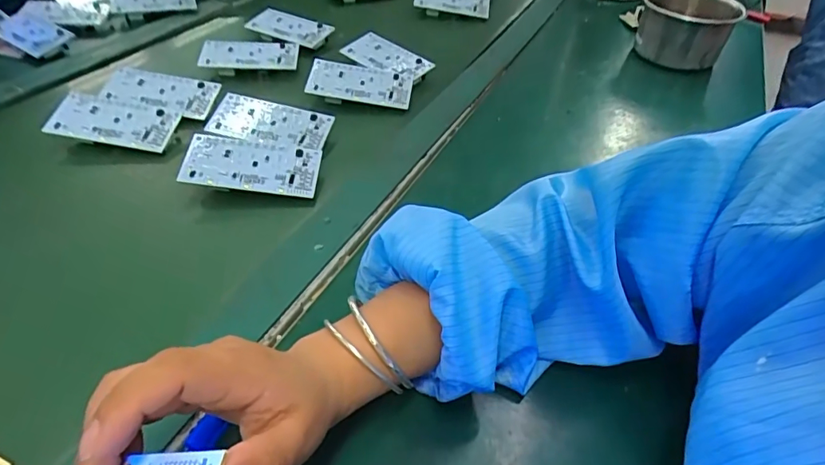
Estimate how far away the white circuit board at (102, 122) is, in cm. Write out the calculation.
Edge pixels: (54, 111), (173, 133)
Physical span ≈ 11.9 cm
Span in the image = √((173 - 54)² + (133 - 111)²) = 121 px
Focal length ≈ 500 px
Distance = focal length · physical span / span in the image = 500 · 11.9 / 121 = 49.2 cm
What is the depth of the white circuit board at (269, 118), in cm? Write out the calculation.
Edge pixels: (214, 112), (327, 137)
Physical span ≈ 11.5 cm
Span in the image = √((327 - 214)² + (137 - 112)²) = 116 px
Distance = focal length · physical span / span in the image = 500 · 11.5 / 116 = 49.6 cm
